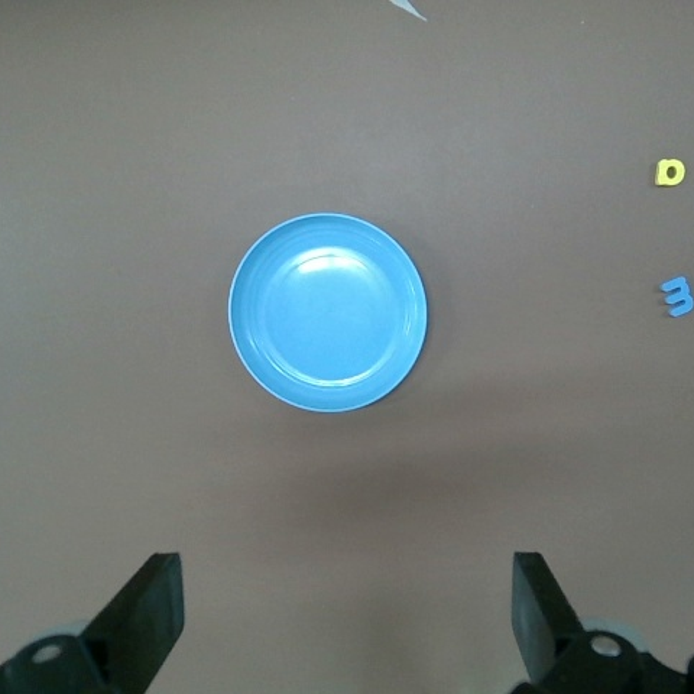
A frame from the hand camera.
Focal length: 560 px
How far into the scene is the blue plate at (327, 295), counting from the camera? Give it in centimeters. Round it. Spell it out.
fifty-seven centimetres
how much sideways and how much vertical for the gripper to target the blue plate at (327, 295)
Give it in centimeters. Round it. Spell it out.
left: five centimetres, up: eight centimetres
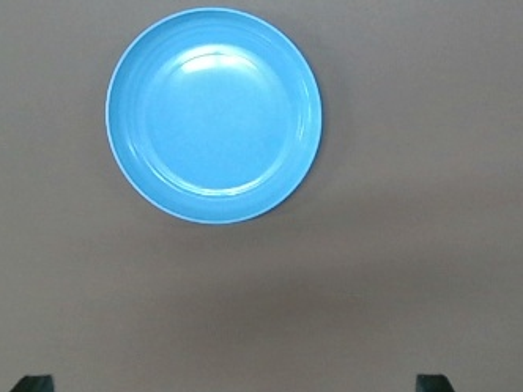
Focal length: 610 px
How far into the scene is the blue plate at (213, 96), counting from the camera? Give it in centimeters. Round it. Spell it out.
fifty-seven centimetres
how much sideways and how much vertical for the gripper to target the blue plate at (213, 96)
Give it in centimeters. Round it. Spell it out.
left: five centimetres, up: eight centimetres
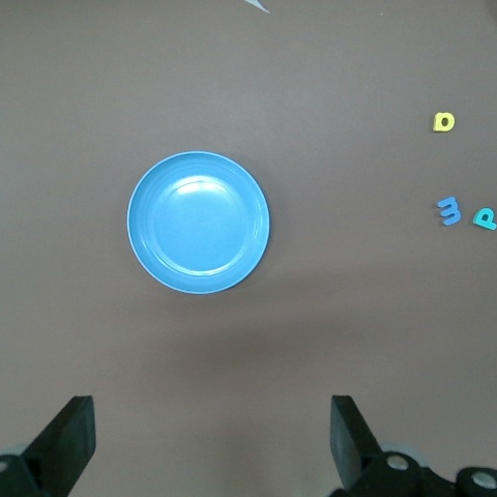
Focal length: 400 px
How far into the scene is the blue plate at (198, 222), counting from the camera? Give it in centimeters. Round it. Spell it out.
fifty-seven centimetres
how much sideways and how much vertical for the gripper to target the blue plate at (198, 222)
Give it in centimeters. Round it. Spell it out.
left: five centimetres, up: seven centimetres
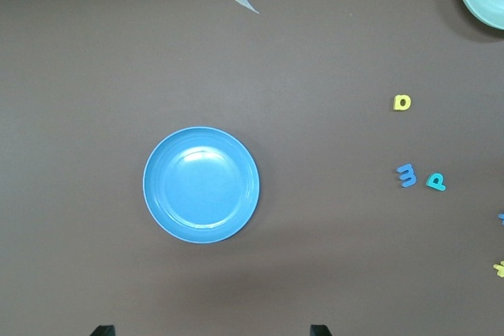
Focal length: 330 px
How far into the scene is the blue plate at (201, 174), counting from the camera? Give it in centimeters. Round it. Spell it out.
fifty-seven centimetres
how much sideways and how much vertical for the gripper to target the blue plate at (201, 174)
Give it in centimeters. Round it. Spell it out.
left: five centimetres, up: eight centimetres
